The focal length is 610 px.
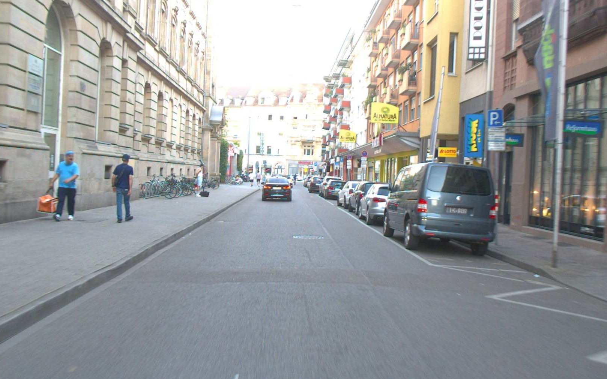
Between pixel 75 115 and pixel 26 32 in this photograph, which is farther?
pixel 75 115

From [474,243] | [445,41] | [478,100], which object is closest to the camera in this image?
[474,243]

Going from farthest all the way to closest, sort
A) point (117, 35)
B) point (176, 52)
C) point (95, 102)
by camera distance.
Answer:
point (176, 52)
point (117, 35)
point (95, 102)

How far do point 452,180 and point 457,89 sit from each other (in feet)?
49.1

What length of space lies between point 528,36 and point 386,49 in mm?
26545

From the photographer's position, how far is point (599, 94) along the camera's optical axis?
15545 millimetres

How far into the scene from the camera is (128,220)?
16.5 m

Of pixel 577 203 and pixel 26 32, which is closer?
pixel 26 32

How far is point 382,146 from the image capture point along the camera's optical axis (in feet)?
140

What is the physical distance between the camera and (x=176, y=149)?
41.4 metres

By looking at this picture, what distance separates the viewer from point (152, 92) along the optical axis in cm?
3329

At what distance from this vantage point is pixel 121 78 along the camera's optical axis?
77.6 feet

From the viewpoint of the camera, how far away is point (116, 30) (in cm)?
2275

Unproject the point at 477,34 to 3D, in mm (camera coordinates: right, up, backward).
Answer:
(6818, 5784, -23631)

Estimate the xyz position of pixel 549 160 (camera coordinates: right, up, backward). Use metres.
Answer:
(7.67, 0.88, -18.97)

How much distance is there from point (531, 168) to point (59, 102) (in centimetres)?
1480

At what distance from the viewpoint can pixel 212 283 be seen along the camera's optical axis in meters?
8.74

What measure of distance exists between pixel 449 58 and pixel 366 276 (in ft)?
65.9

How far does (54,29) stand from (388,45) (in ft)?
110

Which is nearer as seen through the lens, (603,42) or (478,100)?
(603,42)

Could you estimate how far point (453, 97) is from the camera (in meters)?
27.4

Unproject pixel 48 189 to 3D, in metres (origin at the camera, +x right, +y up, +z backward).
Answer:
(-6.83, 0.00, -16.16)

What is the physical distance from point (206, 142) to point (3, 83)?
40213mm
